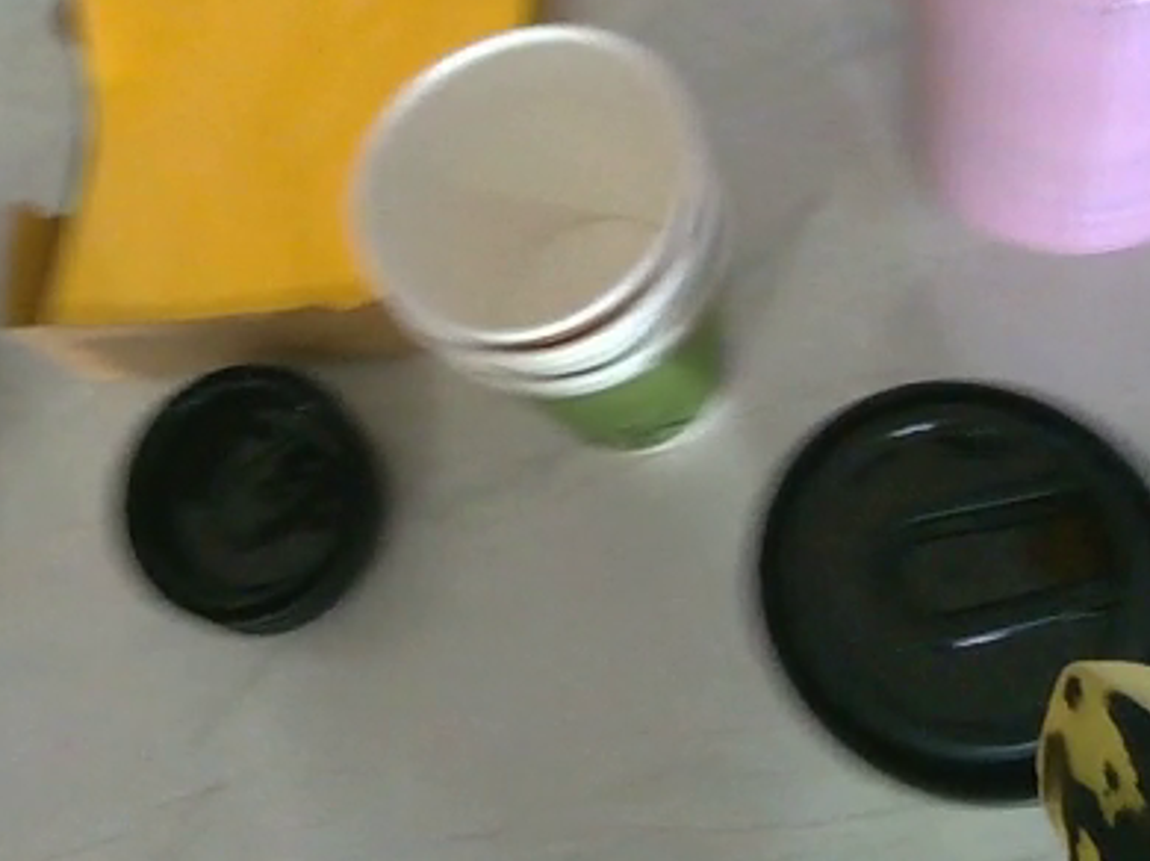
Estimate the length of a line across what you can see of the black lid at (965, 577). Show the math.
Physical size ≈ 8.1 cm
Edges: (815, 710), (1111, 449)
Size in pixels = √((1111 - 815)² + (710 - 449)²) = 395 px
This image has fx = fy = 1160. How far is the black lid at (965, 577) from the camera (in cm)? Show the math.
Depth = focal length × physical size / size in pixels = 1160 × 8.1 / 395 = 23.8 cm
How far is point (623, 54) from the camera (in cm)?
28.8
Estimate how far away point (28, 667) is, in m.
0.449
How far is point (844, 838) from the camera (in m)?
0.330
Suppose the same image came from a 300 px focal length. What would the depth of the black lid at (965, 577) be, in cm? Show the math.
Depth = focal length × physical size / size in pixels = 300 × 8.1 / 395 = 6.2 cm
